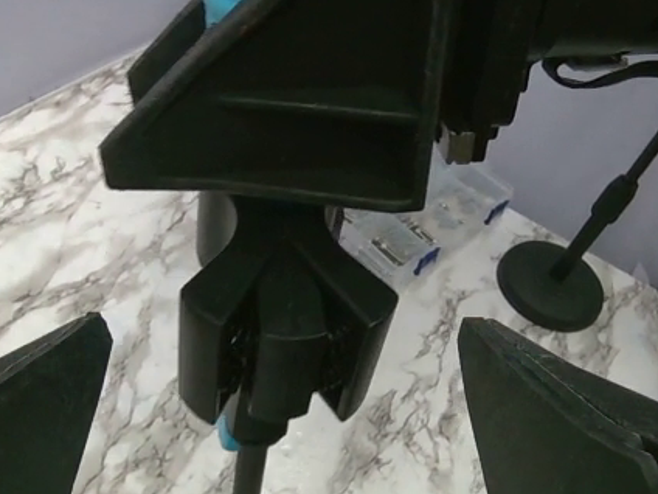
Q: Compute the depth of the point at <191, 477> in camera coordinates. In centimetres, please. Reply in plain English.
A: In camera coordinates, the point at <191, 477> has a depth of 43.4 centimetres.
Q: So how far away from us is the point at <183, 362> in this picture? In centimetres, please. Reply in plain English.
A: The point at <183, 362> is at a depth of 15.1 centimetres.
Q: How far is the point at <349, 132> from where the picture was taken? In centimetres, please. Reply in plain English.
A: The point at <349, 132> lies at roughly 14.8 centimetres from the camera.
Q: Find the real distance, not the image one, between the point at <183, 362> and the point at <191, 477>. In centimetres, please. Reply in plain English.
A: In the real scene, the point at <183, 362> and the point at <191, 477> are separated by 32.1 centimetres, point to point.
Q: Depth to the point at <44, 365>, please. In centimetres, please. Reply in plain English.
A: The z-distance from the camera to the point at <44, 365> is 11.1 centimetres.
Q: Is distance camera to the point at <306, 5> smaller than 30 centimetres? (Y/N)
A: Y
